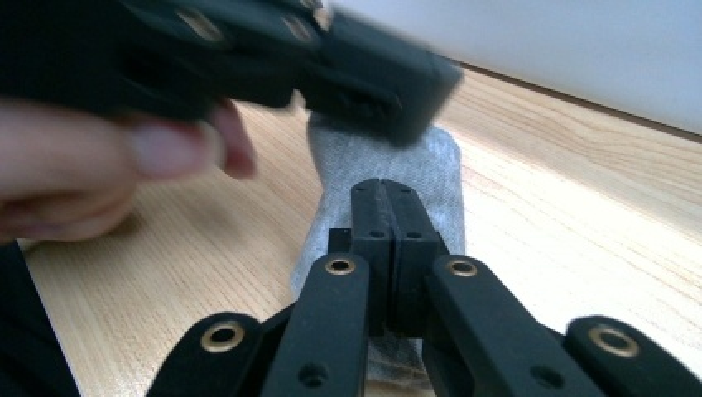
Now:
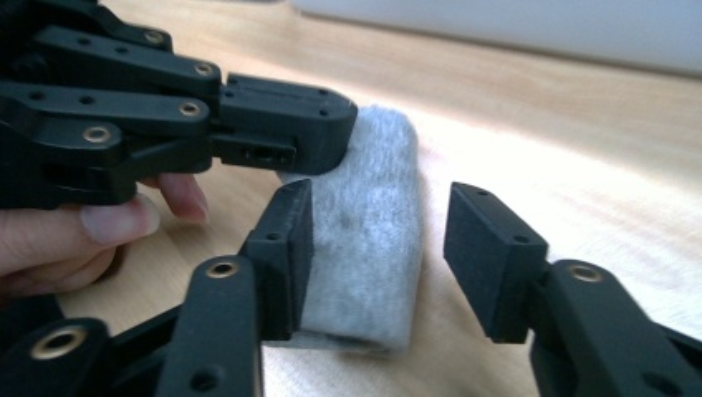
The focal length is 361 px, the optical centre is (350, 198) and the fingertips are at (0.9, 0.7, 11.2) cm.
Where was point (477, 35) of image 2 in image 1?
[517, 74]
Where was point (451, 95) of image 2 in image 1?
[487, 127]
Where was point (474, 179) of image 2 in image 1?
[511, 216]
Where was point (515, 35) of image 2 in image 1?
[557, 80]
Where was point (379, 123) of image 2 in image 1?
[433, 141]
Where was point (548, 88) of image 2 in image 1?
[584, 136]
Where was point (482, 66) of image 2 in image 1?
[518, 105]
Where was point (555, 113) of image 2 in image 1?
[591, 161]
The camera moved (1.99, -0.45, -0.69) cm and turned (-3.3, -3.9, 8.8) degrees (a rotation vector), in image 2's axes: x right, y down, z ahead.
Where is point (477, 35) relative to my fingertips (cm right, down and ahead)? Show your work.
In image 1: (517, 74)
Lens distortion: small
Corrected for the turn = (517, 74) rotated by (3.3, 3.9, -8.8) degrees = (528, 18)
Parallax in x = 528 − 477 = 51 px
Pixels from centre = 528 − 350 = 178 px
Depth = (focal length × move right − pixels from centre × move ahead) / parallax = (361 × 1.99 − 178 × (-0.69)) / 51 = (718.39 − (-122.82)) / 51 = 841.21 / 51 = 16.5 cm
Right of the camera = (x − centre x) × depth / focal length = (477 − 350) × 16.5 / 361 = 5.8 cm
Down from the camera = (y − centre y) × depth / focal length = (35 − 198) × 16.5 / 361 = -7.5 cm
Offset = (right, down, depth) − fingertips = (5.8, -7.5, 16.5) − (0.9, 0.7, 11.2) = (4.9, -8.2, 5.3) cm
Between the fingers? no
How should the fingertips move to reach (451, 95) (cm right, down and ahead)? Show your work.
In image 1: (487, 127)
Lens distortion: small
Corrected for the turn = (487, 127) rotated by (3.3, 3.9, -8.8) degrees = (503, 80)
Parallax in x = 503 − 451 = 52 px
Pixels from centre = 503 − 350 = 153 px
Depth = (focal length × move right − pixels from centre × move ahead) / parallax = (361 × 1.99 − 153 × (-0.69)) / 52 = (718.39 − (-105.57)) / 52 = 823.96 / 52 = 15.8 cm
Right of the camera = (x − centre x) × depth / focal length = (451 − 350) × 15.8 / 361 = 4.4 cm
Down from the camera = (y − centre y) × depth / focal length = (95 − 198) × 15.8 / 361 = -4.5 cm
Offset = (right, down, depth) − fingertips = (4.4, -4.5, 15.8) − (0.9, 0.7, 11.2) = (3.5, -5.2, 4.6) cm
Between the fingers? no
